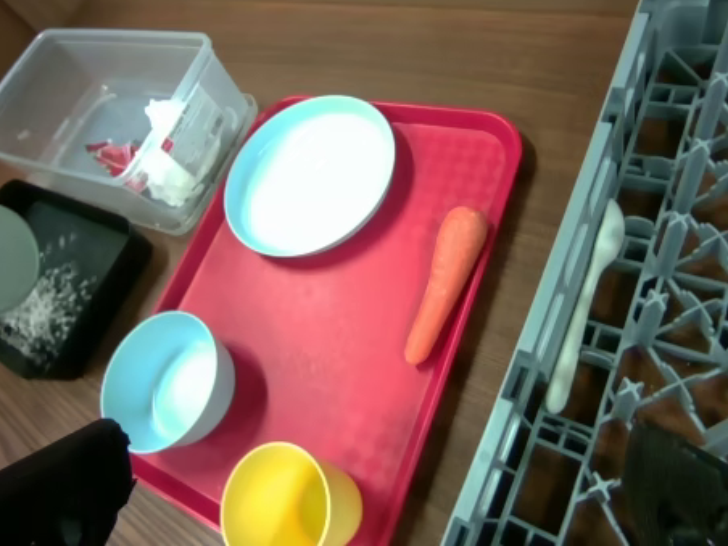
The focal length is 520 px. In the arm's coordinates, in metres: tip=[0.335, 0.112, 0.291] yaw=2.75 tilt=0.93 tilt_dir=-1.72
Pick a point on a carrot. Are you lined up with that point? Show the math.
Carrot: at (464, 226)
Going straight down, the gripper lands at: (512, 498)
Gap right in the image ≈ -0.014 m
Gap up in the image ≈ 0.192 m
Image right, in the arm's axes = (cos(yaw), sin(yaw)) = (cos(2.75), sin(2.75)) = (-0.924, 0.382)
Image up, in the arm's axes = (-sin(yaw), cos(yaw)) = (-0.382, -0.924)
Move = gap right * image right + gap up * image up = -0.014 * (-0.924, 0.382) + 0.192 * (-0.382, -0.924) = (-0.060, -0.183) m
New position = tip + move = (0.335, 0.112) + (-0.060, -0.183) = (0.275, -0.071) m
Distance to move = sqrt((-0.060)^2 + (-0.183)^2) = 0.193 m
Lined up (within 0.02 m)? 0.193 >= 0.02, so no
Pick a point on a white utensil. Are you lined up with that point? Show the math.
White utensil: at (611, 229)
Going straight down, the gripper lands at: (512, 498)
Gap right in the image ≈ 0.087 m
Gap up in the image ≈ 0.168 m
Image right, in the arm's axes = (cos(yaw), sin(yaw)) = (cos(2.75), sin(2.75)) = (-0.924, 0.382)
Image up, in the arm's axes = (-sin(yaw), cos(yaw)) = (-0.382, -0.924)
Move = gap right * image right + gap up * image up = 0.087 * (-0.924, 0.382) + 0.168 * (-0.382, -0.924) = (-0.145, -0.122) m
New position = tip + move = (0.335, 0.112) + (-0.145, -0.122) = (0.190, -0.010) m
Distance to move = sqrt((-0.145)^2 + (-0.122)^2) = 0.189 m
Lined up (within 0.02 m)? 0.189 >= 0.02, so no
